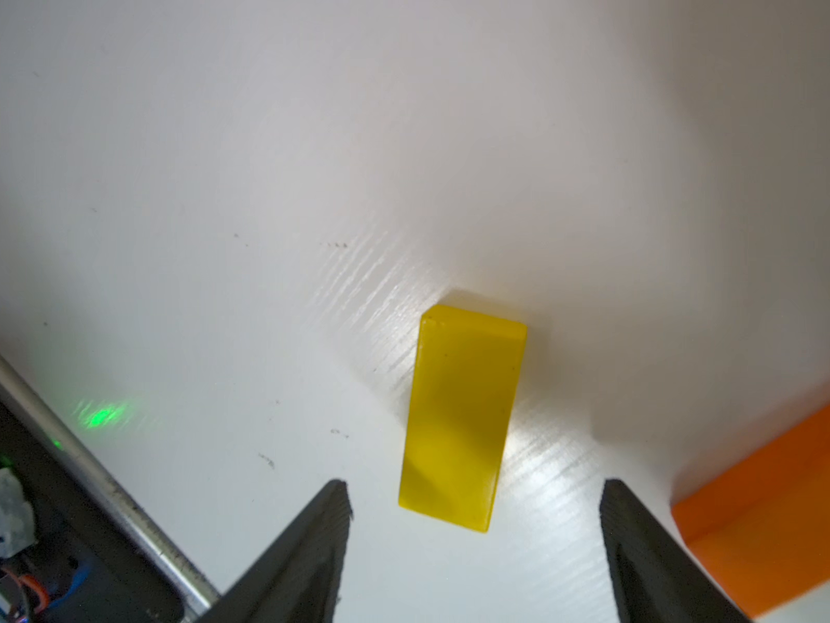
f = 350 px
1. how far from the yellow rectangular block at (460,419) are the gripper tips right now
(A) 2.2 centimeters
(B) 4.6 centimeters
A
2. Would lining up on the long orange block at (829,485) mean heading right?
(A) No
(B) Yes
B
